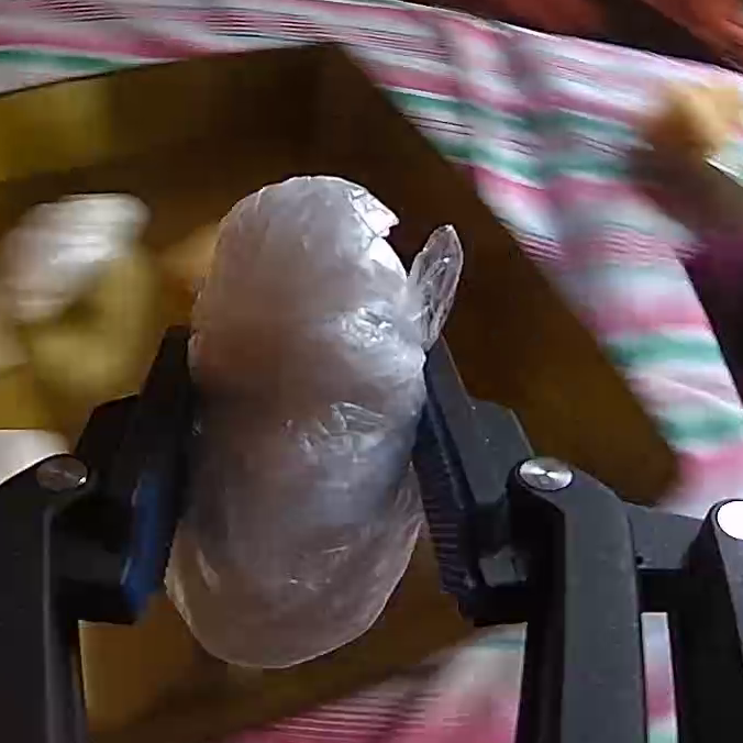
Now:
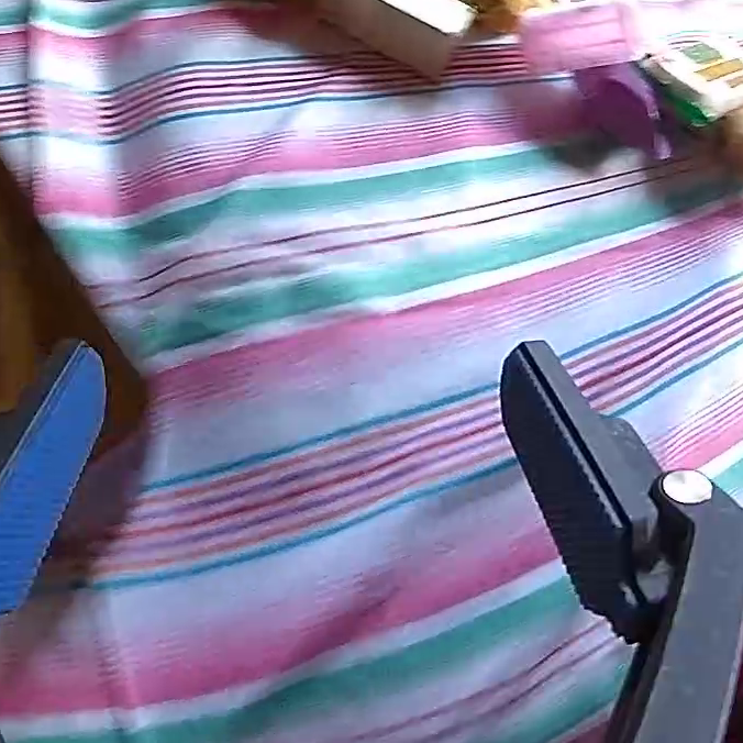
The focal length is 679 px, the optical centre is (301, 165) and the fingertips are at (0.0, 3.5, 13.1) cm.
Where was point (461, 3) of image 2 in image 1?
out of view
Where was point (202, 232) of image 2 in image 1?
[649, 368]
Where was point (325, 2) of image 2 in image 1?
[708, 191]
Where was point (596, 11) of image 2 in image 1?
out of view
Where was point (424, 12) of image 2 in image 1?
out of view
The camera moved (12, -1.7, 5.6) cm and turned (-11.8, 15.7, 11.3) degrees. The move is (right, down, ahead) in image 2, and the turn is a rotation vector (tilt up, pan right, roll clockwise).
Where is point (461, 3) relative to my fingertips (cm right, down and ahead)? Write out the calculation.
Match in image 1: out of view, so can't triangulate
Depth ≈ 33.7 cm
Right of the camera ≈ 8.3 cm
Down from the camera ≈ -8.4 cm
From the fingertips = (right, down, depth) - fingertips = (8.3, -8.4, 33.7) - (0.0, 3.5, 13.1) = (8.3, -11.9, 20.6) cm
Between the fingers? no
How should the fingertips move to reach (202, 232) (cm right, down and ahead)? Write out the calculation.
Match in image 1: (649, 368)
Lens distortion: too large to triangulate
Depth ≈ 25.2 cm
Right of the camera = (x - centre x) · depth / focal length = (202 - 301) · 25.2 / 679 = -3.7 cm
Down from the camera = (y - centre y) · depth / focal length = (232 - 165) · 25.2 / 679 = 2.5 cm
From the fingertips = (right, down, depth) - fingertips = (-3.7, 2.5, 25.2) - (0.0, 3.5, 13.1) = (-3.7, -1.0, 12.1) cm
Between the fingers? no
